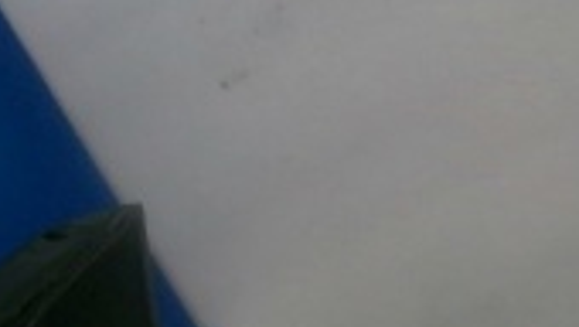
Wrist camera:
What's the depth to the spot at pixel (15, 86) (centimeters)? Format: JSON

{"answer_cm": 25.7}

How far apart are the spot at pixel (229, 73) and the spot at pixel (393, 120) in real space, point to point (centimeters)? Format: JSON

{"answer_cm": 5.8}

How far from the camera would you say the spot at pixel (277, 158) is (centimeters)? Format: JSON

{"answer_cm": 25.2}

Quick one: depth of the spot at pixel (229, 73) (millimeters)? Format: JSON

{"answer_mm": 254}

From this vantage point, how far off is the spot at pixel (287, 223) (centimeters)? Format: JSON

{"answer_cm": 25.3}

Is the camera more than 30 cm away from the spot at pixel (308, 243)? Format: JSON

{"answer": false}

